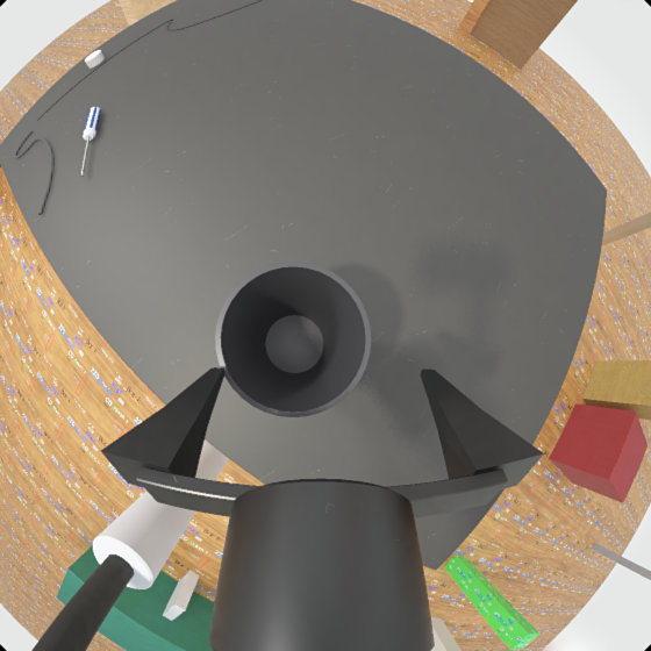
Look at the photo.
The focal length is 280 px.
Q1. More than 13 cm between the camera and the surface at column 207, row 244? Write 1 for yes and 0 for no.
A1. 1

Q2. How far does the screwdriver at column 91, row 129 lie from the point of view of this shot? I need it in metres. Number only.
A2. 0.235

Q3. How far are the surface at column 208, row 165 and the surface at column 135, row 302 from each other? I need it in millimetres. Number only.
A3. 169

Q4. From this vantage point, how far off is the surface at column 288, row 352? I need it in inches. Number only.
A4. 9.9

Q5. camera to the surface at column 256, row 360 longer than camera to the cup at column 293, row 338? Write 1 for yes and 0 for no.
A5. 0

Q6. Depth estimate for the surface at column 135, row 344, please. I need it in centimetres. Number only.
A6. 24.0

